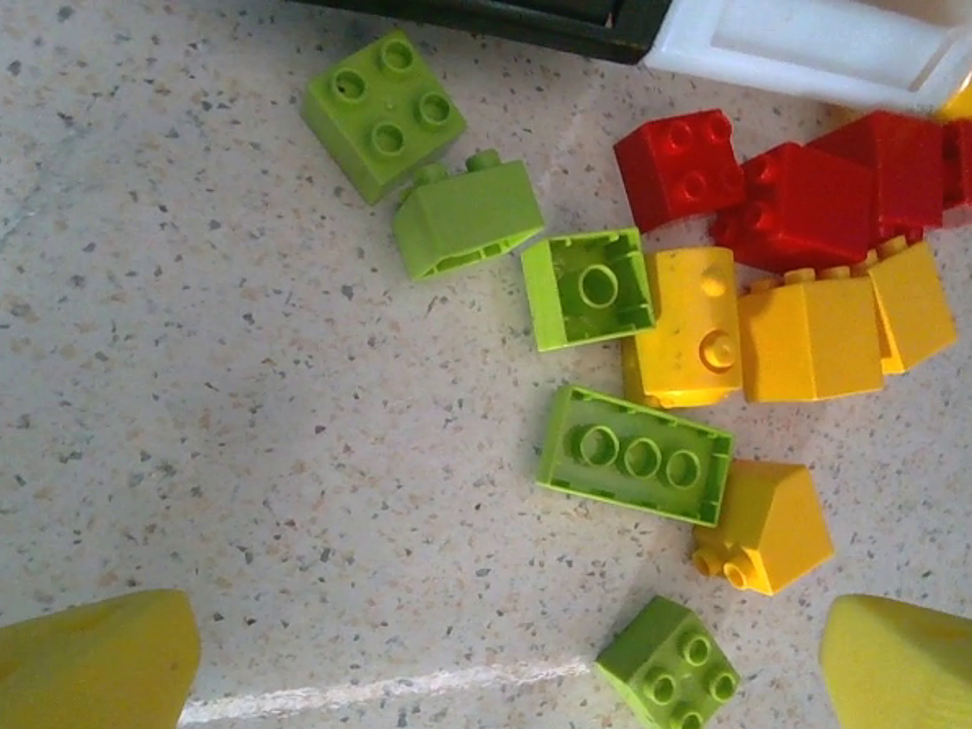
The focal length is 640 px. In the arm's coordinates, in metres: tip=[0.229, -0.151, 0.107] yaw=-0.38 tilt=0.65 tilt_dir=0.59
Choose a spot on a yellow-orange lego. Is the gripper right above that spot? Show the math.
Yellow-orange lego: at (682, 363)
Going straight down, the gripper lands at: (377, 526)
Error right in the picture ~ 0.085 m
Error up in the picture ~ 0.048 m
Picture right, in the arm's axes = (cos(yaw), sin(yaw)) = (cos(-0.38), sin(-0.38)) = (0.929, -0.371)
Picture up, in the arm's axes = (-sin(yaw), cos(yaw)) = (0.371, 0.929)
Move = error right * picture right + error up * picture up = 0.085 * (0.929, -0.371) + 0.048 * (0.371, 0.929) = (0.097, 0.013) m
Goal = tip + move = (0.229, -0.151) + (0.097, 0.013) = (0.326, -0.138) m
Length of the move = sqrt(0.097**2 + 0.013**2) = 0.098 m
Lined up (within 0.02 m)? 0.098 >= 0.02, so no
